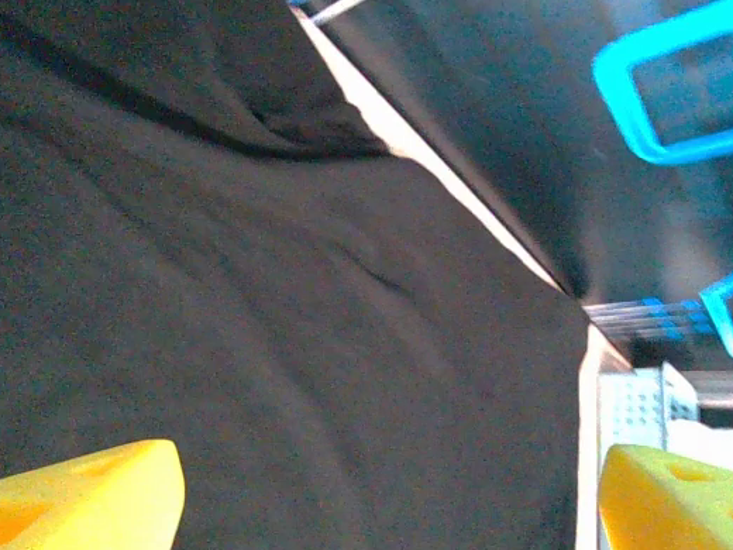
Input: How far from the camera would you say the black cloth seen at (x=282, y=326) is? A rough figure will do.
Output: About 31cm
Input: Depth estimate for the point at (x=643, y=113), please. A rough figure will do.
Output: About 38cm
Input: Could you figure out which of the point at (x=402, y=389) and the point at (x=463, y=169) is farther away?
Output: The point at (x=463, y=169)
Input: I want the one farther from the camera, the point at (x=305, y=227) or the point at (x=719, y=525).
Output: The point at (x=305, y=227)
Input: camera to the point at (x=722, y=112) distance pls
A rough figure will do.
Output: About 37cm
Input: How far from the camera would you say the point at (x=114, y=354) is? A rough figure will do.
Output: About 24cm
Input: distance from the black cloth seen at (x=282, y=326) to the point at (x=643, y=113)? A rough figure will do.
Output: About 29cm
